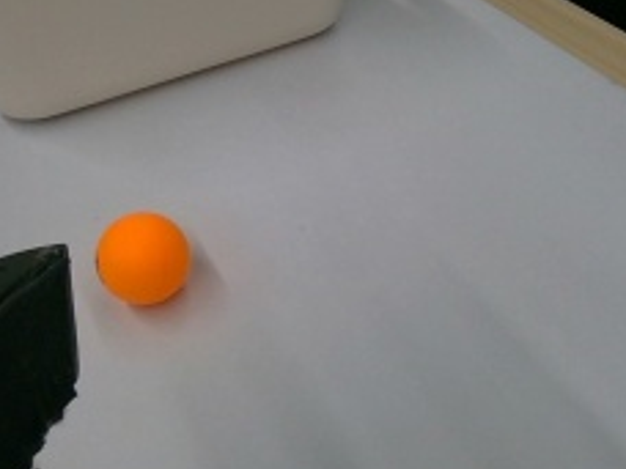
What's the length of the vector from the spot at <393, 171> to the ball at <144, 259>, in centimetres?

14.7cm

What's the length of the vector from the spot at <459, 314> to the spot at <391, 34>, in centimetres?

23.4cm

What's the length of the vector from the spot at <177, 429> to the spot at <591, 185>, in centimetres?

24.3cm

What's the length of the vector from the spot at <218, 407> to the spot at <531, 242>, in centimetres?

16.8cm

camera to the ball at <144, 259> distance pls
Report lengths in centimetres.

24.5cm

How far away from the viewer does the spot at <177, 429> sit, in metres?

0.230m

